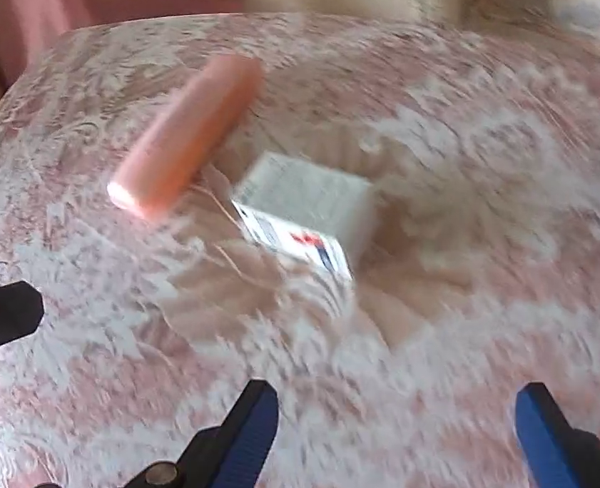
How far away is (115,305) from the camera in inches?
10.80

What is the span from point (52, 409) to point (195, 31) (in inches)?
14.86

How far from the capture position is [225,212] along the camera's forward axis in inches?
11.35

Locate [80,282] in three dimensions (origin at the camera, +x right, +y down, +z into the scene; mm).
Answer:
(-162, 24, 292)

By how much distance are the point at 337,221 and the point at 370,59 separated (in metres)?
0.19

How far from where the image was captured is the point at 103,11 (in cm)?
63.5

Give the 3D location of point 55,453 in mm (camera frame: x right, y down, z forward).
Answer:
(-170, 129, 234)

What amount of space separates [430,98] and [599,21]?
0.35 metres

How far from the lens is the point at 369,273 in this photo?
242 mm

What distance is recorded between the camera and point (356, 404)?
20.8cm

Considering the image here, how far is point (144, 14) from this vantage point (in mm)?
681

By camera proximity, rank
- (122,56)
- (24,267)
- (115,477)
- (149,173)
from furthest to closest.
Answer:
(122,56), (24,267), (149,173), (115,477)

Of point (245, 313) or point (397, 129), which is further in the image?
point (397, 129)

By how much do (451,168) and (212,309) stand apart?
0.559 feet

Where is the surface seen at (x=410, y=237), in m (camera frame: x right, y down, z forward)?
(0.063, -0.004, 0.247)

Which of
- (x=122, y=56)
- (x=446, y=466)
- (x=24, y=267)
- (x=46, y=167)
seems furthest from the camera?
(x=122, y=56)

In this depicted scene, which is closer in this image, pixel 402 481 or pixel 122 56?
pixel 402 481

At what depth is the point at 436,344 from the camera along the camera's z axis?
8.37 inches

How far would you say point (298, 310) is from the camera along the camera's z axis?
9.52 inches

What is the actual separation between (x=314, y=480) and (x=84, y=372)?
165 millimetres

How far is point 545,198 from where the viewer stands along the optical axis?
0.24 metres

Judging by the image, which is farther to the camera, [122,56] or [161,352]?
[122,56]

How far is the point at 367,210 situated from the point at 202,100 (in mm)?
158
